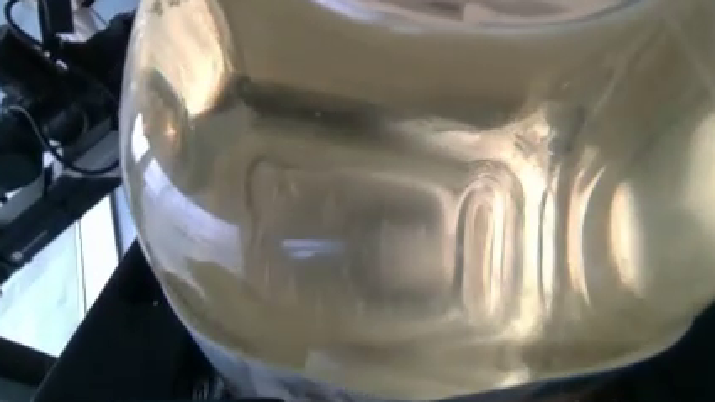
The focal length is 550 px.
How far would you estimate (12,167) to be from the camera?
1.984ft

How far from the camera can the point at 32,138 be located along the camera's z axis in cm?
59.9

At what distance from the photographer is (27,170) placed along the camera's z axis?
61.6cm

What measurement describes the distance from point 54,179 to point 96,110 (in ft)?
0.433

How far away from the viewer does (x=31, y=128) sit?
1.942 feet

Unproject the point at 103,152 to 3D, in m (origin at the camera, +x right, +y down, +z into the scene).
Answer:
(-0.294, -0.057, 0.621)

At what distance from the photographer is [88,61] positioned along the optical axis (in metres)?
0.569

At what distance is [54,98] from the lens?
0.566m

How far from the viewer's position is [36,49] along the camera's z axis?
1.780 ft

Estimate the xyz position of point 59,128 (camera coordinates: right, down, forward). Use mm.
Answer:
(-325, -79, 581)

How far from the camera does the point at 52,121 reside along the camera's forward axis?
576 mm

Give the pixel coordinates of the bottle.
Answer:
(448,182)
